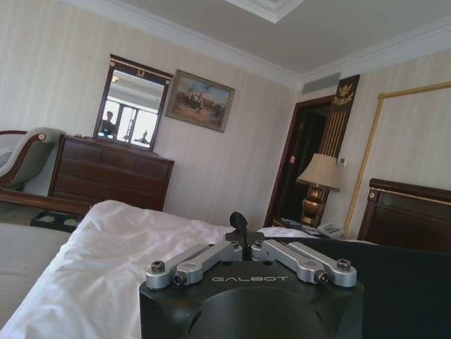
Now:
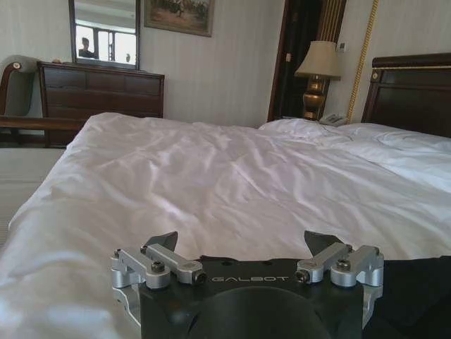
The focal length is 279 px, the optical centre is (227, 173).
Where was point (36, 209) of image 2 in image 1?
out of view
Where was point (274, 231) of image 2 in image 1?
out of view
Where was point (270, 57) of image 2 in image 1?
[275, 157]
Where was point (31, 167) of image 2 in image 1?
[20, 252]
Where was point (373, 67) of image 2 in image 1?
[370, 187]
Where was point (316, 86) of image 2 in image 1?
[315, 194]
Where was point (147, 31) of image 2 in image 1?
[167, 120]
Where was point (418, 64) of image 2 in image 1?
[412, 193]
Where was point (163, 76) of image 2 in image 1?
[172, 162]
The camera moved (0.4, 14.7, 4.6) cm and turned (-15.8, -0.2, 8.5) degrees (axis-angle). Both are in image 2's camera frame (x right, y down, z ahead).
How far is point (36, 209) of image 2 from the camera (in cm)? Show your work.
Match in image 1: out of view, so can't triangulate
Estimated depth: about 41.7 cm
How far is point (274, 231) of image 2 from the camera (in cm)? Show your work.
Match in image 1: out of view, so can't triangulate
Estimated depth: about 49.1 cm
